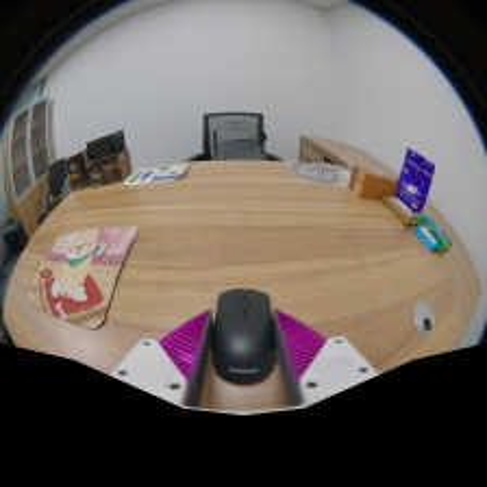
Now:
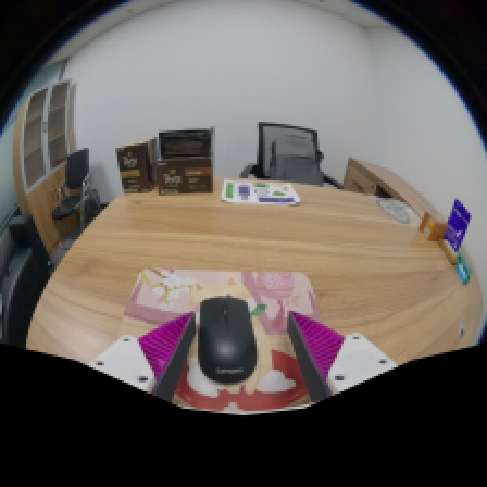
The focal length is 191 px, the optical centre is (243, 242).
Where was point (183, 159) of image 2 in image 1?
[100, 159]
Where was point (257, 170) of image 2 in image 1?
[203, 158]
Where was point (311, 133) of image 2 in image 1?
[257, 117]
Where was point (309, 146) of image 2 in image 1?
[251, 129]
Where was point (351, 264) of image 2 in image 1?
[191, 218]
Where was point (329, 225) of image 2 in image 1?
[198, 189]
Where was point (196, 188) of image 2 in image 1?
[111, 179]
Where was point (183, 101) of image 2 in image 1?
[143, 104]
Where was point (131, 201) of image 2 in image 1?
[74, 196]
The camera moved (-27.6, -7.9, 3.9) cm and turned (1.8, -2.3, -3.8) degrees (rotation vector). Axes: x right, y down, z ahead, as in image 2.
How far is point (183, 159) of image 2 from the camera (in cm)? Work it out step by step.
Match in image 1: (100, 159)
Lens distortion: too large to triangulate
Estimated depth ≈ 41.7 cm
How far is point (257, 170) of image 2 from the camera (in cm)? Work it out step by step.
Match in image 1: (203, 158)
Lens distortion: too large to triangulate
Estimated depth ≈ 119.6 cm
